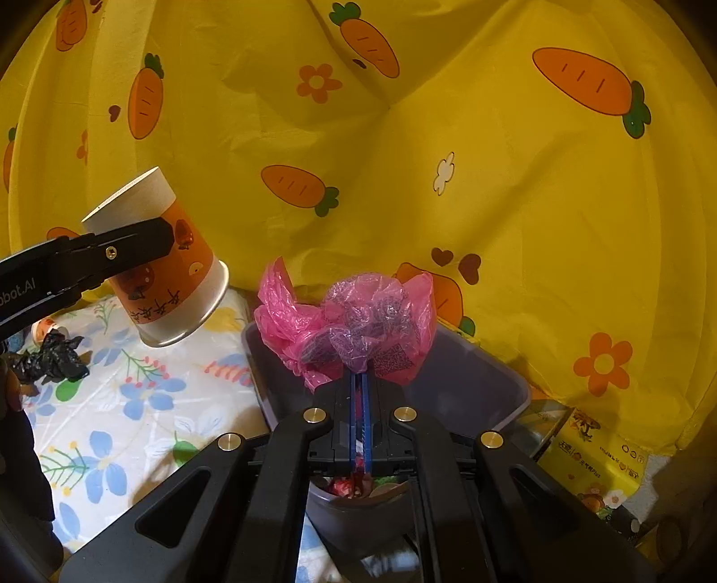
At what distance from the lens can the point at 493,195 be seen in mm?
327

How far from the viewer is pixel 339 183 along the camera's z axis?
54.2 cm

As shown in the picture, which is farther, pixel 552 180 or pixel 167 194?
pixel 552 180

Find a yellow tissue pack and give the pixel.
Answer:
(596, 467)

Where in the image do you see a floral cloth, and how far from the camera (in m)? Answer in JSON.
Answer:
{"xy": [135, 404], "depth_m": 0.245}

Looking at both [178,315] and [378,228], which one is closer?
[178,315]

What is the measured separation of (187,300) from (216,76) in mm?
547

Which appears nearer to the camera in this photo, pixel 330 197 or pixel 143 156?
pixel 143 156

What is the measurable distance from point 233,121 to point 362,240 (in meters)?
0.381

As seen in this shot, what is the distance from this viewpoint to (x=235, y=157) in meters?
0.467

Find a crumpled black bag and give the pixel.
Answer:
[52, 359]

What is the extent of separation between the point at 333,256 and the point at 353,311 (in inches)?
19.74

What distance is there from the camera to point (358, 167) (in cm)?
53.1

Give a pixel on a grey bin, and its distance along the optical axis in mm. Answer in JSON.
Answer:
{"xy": [484, 381], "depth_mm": 275}

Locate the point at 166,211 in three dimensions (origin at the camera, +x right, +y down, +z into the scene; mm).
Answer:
(-90, -39, 105)

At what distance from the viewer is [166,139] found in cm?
34.2

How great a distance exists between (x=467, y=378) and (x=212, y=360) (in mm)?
332

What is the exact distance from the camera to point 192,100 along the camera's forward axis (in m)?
0.368

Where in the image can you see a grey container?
[354,493]

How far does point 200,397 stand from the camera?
0.279 m

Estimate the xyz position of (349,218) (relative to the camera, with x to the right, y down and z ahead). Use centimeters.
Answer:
(-1.4, -16.3, 58.3)

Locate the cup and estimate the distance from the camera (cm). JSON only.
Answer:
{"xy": [170, 269], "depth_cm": 11.3}

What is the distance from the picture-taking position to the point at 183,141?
0.381 meters
